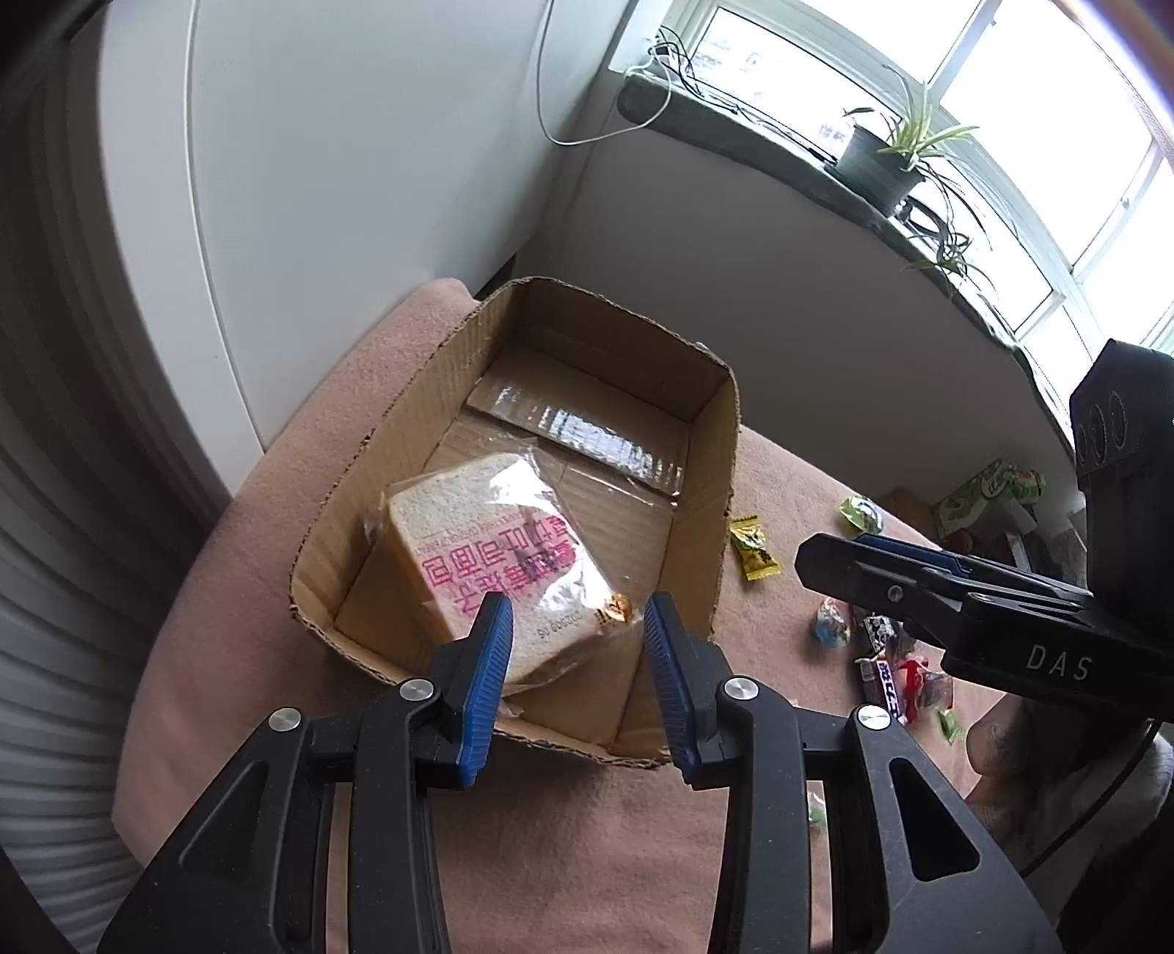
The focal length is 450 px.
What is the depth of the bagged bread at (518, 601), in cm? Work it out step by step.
Actual size ≈ 11.1 cm
Endpoints: (431, 474), (565, 671)
Size in pixels = √((565 − 431)² + (671 − 474)²) = 238 px
Distance = focal length × actual size ÷ size in pixels = 450 × 11.1 ÷ 238 = 21.0 cm
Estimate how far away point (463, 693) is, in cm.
7.6
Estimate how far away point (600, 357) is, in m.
0.320
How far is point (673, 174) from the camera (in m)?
0.541
